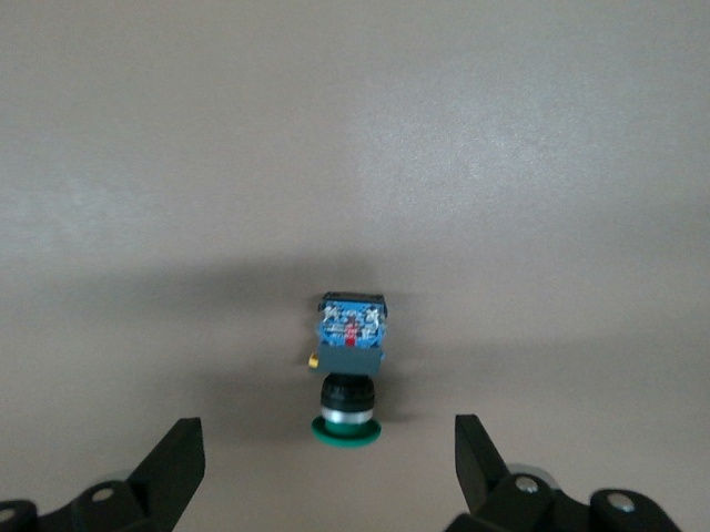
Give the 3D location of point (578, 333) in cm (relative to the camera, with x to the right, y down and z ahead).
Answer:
(12.5, 3.7, 24.1)

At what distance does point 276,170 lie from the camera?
0.238 m

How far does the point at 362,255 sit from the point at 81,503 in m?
0.169

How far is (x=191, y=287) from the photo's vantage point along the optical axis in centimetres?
24.9

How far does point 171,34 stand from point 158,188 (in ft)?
0.275

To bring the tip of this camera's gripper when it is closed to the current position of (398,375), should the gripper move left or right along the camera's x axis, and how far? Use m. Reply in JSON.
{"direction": "right", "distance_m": 0.035}

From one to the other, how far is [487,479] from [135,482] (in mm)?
94

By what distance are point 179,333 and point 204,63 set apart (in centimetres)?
15.3

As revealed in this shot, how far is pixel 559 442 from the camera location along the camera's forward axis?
0.818 feet

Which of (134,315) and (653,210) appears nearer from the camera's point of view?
(653,210)

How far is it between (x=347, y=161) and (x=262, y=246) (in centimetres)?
6.8

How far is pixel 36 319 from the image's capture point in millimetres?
255

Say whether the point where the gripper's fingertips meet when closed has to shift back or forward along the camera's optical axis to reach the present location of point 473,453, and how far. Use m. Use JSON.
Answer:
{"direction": "back", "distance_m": 0.041}

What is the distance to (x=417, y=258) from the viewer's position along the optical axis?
0.241m

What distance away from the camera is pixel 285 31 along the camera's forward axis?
229 mm

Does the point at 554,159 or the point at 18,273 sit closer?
the point at 554,159

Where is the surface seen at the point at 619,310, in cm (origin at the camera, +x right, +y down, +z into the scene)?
(14.7, 2.4, 23.9)

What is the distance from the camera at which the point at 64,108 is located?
0.239 meters

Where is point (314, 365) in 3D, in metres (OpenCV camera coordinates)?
(-0.023, 0.051, 0.224)

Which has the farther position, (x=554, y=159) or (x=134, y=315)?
(x=134, y=315)

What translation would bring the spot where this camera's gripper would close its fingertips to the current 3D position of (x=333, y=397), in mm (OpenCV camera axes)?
(-2, 7, 57)

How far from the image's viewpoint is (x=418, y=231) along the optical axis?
0.783 feet

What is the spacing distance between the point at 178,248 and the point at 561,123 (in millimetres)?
223

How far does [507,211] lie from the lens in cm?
23.5

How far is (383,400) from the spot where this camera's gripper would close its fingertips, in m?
0.093
